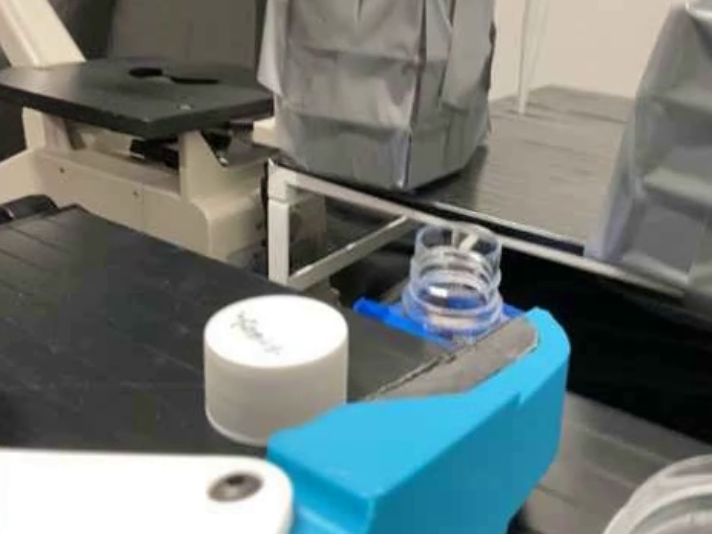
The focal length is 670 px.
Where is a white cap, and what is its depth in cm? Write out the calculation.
Location: (275, 347)
Endpoints: (204, 369), (346, 369)
Size in pixels = 346 − 204 = 142 px
Real size ≈ 3.7 cm
Depth = focal length × real size ÷ size in pixels = 670 × 3.7 ÷ 142 = 17.5 cm
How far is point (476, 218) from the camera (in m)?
0.359
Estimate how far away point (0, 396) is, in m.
0.192
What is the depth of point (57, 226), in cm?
30.5
